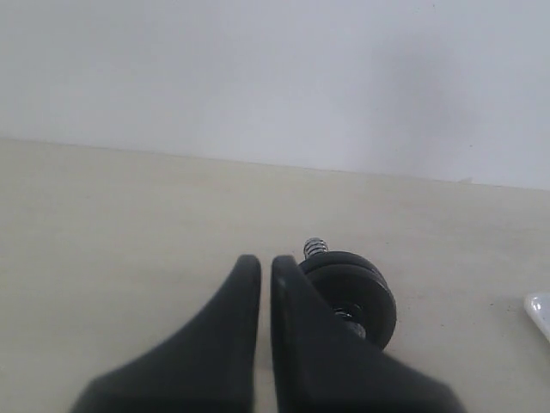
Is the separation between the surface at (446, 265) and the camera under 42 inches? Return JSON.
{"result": true}
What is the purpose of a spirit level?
A spirit level is used to check whether a surface is perfectly horizontal or vertical.
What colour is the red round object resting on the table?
Black
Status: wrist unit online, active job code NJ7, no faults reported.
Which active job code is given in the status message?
Job code NJ7
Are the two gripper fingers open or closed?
Open
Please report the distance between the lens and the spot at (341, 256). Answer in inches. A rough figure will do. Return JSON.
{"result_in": 12}
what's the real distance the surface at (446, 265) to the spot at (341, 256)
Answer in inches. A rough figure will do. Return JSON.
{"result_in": 8}
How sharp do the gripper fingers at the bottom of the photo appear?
The gripper fingers appear blurred and out of focus.
